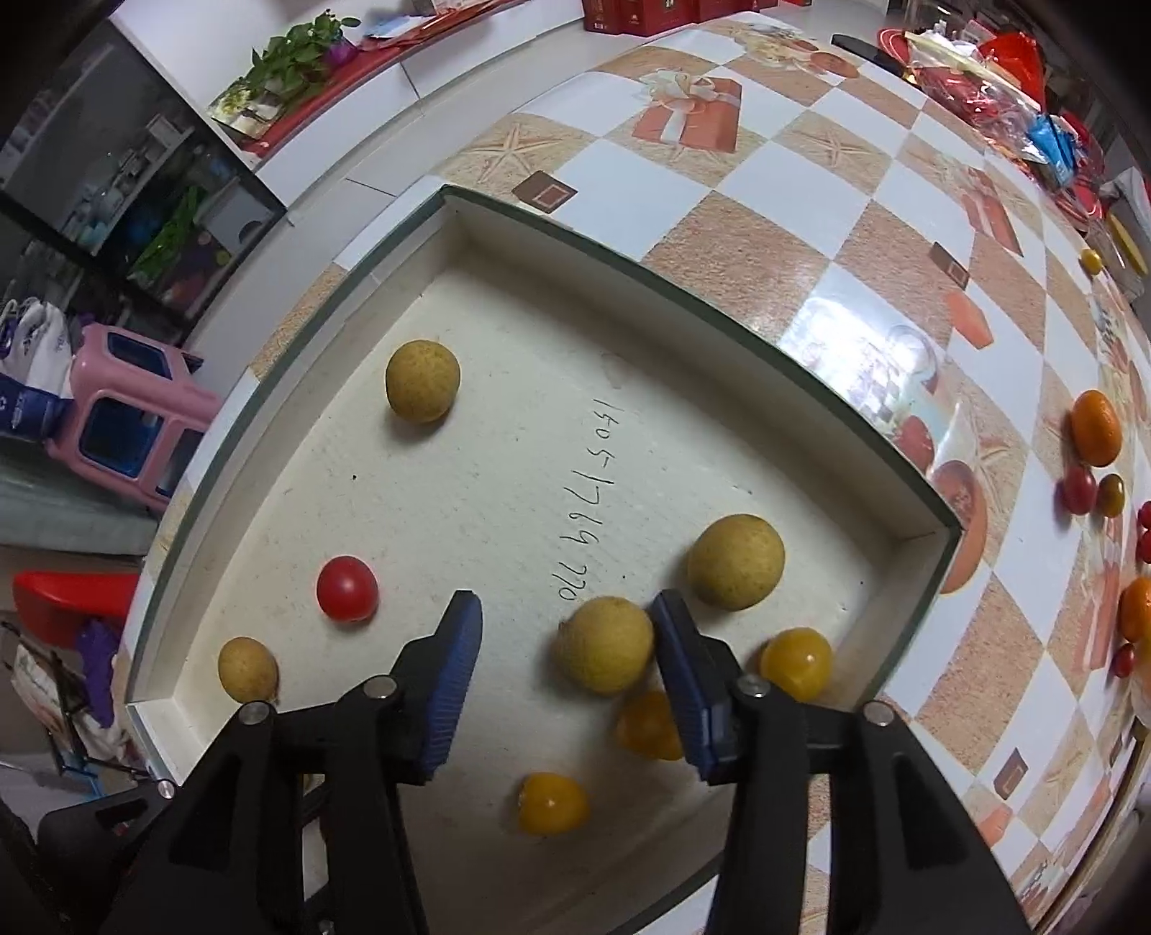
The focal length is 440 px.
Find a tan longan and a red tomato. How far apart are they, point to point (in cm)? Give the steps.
Tan longan: at (604, 655), depth ≈ 10.4 cm
Red tomato: at (347, 589), depth ≈ 12.4 cm
Difference in the image plane ≈ 7.8 cm
Depth difference = 12.4 − 10.4 = 2.0 cm
Distance = √(difference in the image plane² + depth difference²) = √(7.8² + 2.0²) = 8.1 cm
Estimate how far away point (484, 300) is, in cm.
15.6
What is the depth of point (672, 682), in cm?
9.2
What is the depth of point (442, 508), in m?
0.142
